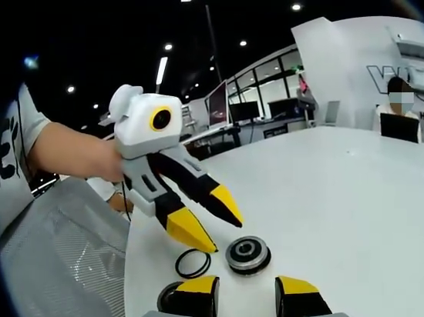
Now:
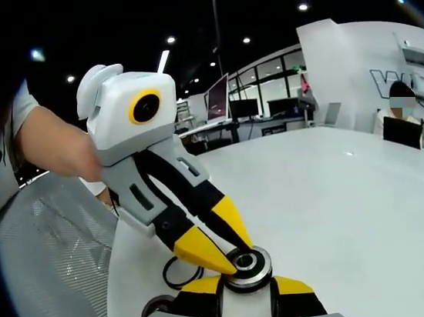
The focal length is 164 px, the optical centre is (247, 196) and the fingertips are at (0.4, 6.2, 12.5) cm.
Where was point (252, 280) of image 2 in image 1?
[251, 263]
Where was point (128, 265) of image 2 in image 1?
[143, 259]
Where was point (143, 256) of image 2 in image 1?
[156, 249]
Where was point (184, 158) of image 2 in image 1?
[189, 159]
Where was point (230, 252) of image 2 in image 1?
[234, 242]
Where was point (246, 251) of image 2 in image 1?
[246, 240]
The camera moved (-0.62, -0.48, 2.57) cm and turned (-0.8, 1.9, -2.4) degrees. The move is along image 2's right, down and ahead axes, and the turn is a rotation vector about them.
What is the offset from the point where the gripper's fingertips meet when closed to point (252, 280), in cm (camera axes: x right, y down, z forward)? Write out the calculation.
Same point in image 1: (251, 263)
Lens distortion: too large to triangulate
Depth by eye ~ 11.0 cm
Right of the camera ~ 0.4 cm
Down from the camera ~ 6.3 cm
From the fingertips = (right, down, depth) - fingertips = (0.4, 6.3, 11.0) - (0.4, 6.2, 12.5) = (0.0, 0.1, -1.5) cm
Is that point where the fingertips would close? yes
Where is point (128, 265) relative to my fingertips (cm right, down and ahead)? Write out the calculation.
Same point in image 1: (143, 259)
Lens distortion: too large to triangulate
Depth by eye ~ 15.1 cm
Right of the camera ~ -14.9 cm
Down from the camera ~ 8.7 cm
From the fingertips = (right, down, depth) - fingertips = (-14.9, 8.7, 15.1) - (0.4, 6.2, 12.5) = (-15.3, 2.5, 2.6) cm
Is that point where the fingertips would close? no
